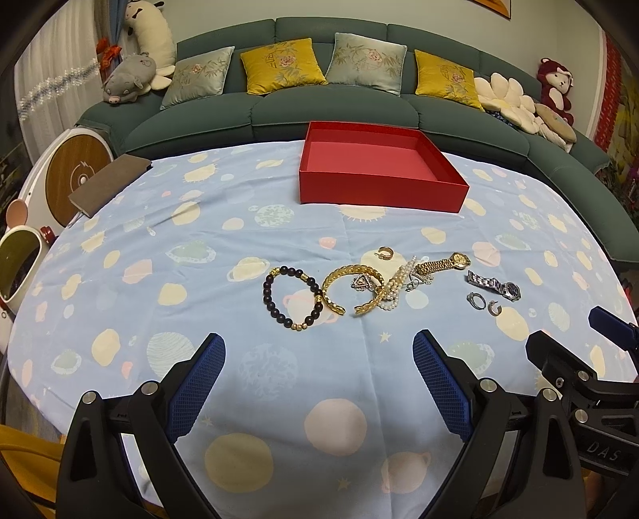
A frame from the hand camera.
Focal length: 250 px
distance from camera to the desk @ (120, 247):
28 cm
pixel (409, 98) camera range:
98 cm
nearer of pixel (324, 208) and pixel (270, 408):
Pixel (270, 408)
pixel (270, 408)–the desk @ (120, 247) distance:
31 cm
pixel (120, 163) depth estimate:
43 cm
